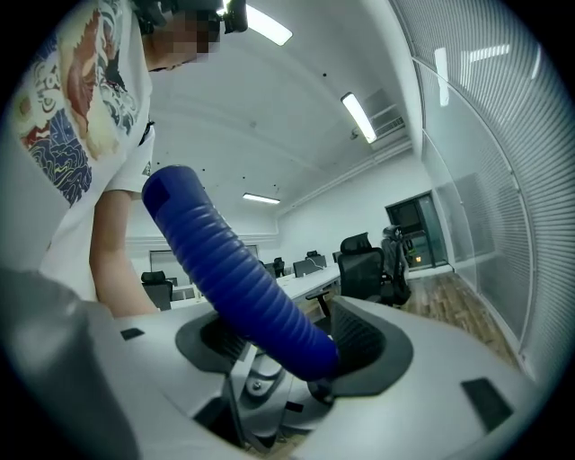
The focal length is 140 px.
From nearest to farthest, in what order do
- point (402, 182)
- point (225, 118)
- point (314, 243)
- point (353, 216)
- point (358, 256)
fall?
point (358, 256) → point (225, 118) → point (402, 182) → point (353, 216) → point (314, 243)

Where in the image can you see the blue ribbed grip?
[243,278]

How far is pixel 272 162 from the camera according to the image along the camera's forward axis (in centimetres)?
330.2

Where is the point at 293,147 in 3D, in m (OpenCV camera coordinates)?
(0.063, -2.037, 2.985)

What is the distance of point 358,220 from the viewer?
3.48 meters

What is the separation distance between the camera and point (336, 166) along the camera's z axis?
12.621 feet

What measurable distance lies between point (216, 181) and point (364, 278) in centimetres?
412.7

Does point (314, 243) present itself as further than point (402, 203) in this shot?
Yes

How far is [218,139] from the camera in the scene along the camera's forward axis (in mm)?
2327

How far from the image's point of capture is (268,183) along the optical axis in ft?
13.52

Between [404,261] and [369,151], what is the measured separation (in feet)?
10.10

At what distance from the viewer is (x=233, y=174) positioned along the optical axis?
340.6 centimetres

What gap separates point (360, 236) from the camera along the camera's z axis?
47.58 inches

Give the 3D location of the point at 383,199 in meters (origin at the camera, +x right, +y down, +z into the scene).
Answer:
(2.348, -0.833, 3.017)

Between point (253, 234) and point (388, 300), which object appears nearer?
point (388, 300)

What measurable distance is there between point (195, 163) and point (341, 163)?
4010mm

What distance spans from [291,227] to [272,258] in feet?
4.80

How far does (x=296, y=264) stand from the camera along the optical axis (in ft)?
6.86
